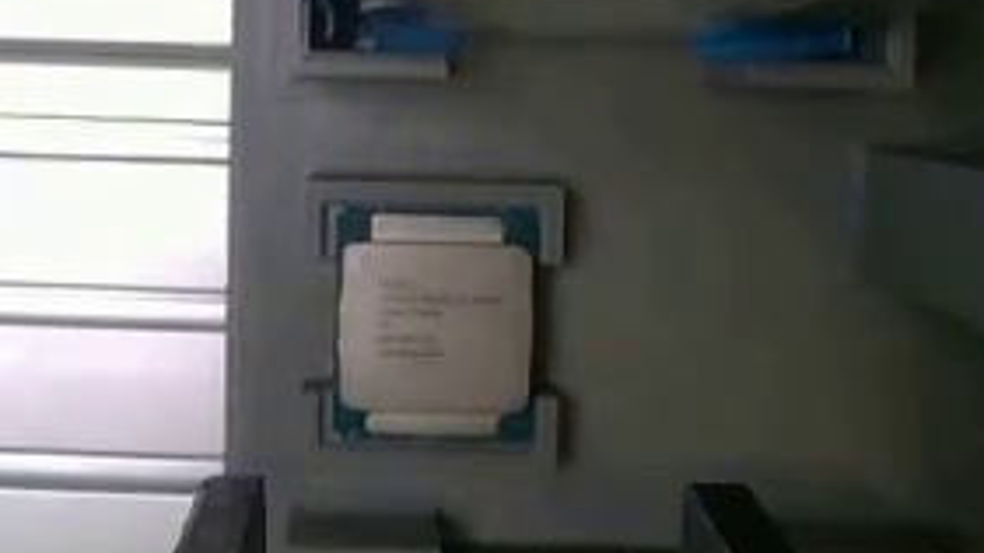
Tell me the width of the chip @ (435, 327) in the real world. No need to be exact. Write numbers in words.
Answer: four centimetres
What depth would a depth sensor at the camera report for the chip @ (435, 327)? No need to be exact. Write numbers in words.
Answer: thirty centimetres
